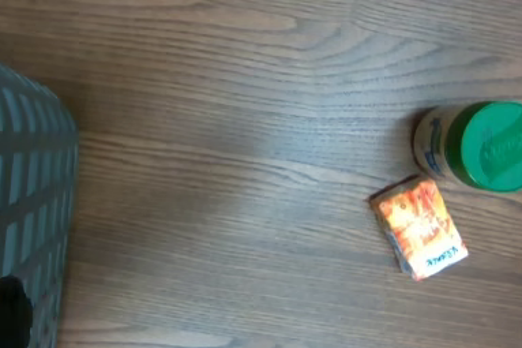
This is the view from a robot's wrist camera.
(1) Where would you grab the round green-lidded jar, its right or left side, to pull it out toward the nearest side edge of the image?
Solution: right
(2) If the round green-lidded jar were dragged vertically to the bottom of the photo, would the bottom-left quarter contain it?
Solution: no
